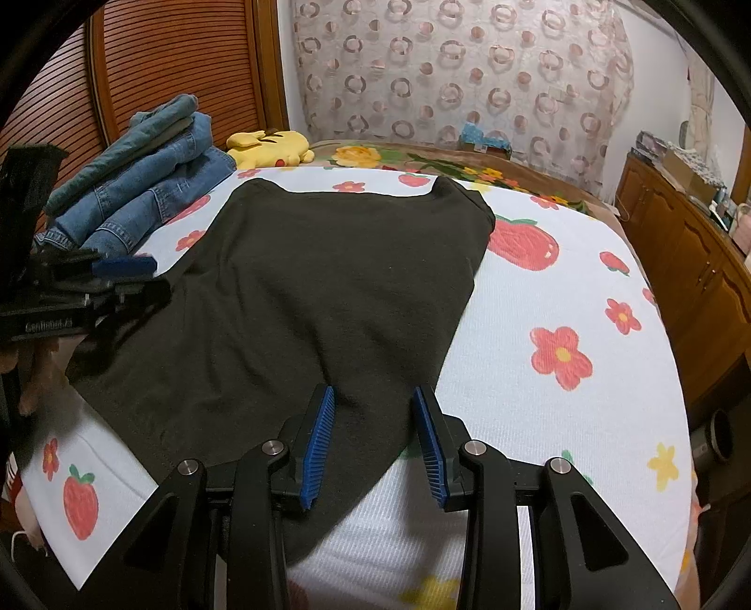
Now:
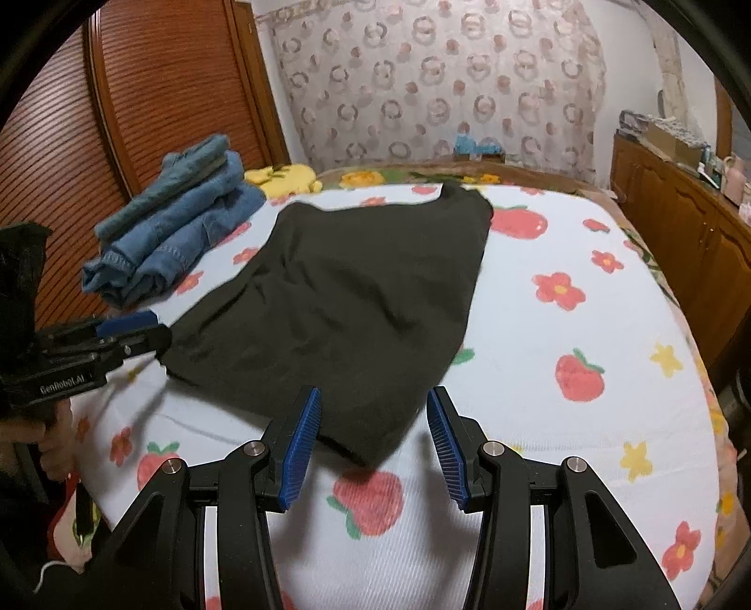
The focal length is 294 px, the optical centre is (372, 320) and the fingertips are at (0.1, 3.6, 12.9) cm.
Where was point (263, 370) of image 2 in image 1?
[167, 422]
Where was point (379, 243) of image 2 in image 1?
[343, 245]
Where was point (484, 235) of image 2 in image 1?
[481, 255]
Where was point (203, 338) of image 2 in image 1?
[117, 356]
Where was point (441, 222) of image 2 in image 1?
[428, 229]
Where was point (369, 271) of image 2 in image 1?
[319, 287]
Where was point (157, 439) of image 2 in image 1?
[77, 463]
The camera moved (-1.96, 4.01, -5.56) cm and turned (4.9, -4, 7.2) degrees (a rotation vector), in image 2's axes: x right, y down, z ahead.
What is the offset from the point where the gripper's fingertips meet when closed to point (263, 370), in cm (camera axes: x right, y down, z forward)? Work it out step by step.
Same point in image 1: (167, 422)
Lens distortion: too large to triangulate
Depth by eye ≈ 17.2 cm
Right of the camera ≈ -6.8 cm
Down from the camera ≈ 3.1 cm
Offset = (right, down, depth) − fingertips = (-6.8, 3.1, 17.2) − (0.1, 3.6, 12.9) = (-6.9, -0.5, 4.3) cm
Between the fingers? no
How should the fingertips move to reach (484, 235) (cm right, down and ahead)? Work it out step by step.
Same point in image 1: (481, 255)
Lens distortion: too large to triangulate
Depth by eye ≈ 24.2 cm
Right of the camera ≈ 10.0 cm
Down from the camera ≈ -7.7 cm
Offset = (right, down, depth) − fingertips = (10.0, -7.7, 24.2) − (0.1, 3.6, 12.9) = (9.9, -11.3, 11.3) cm
Between the fingers? no
